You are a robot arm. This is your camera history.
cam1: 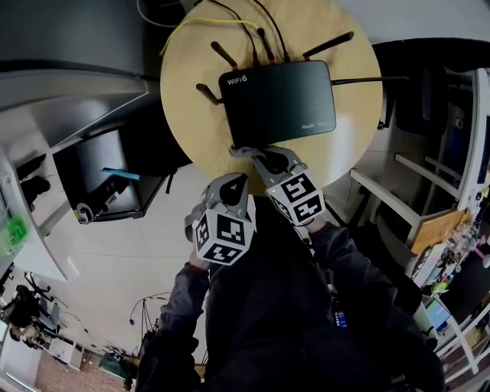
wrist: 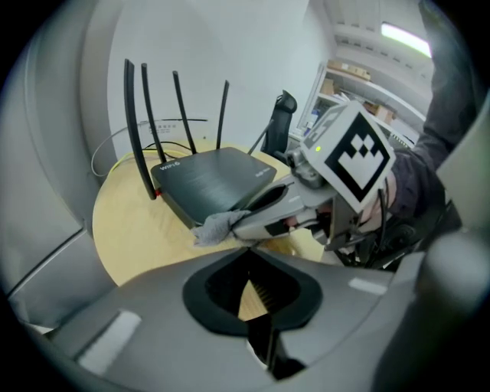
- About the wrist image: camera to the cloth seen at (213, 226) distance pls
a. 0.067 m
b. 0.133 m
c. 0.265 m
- b
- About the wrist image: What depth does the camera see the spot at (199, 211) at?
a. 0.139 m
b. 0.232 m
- a
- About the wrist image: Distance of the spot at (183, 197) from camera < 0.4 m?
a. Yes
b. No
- a
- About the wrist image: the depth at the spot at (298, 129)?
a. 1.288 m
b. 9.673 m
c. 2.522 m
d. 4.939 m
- a
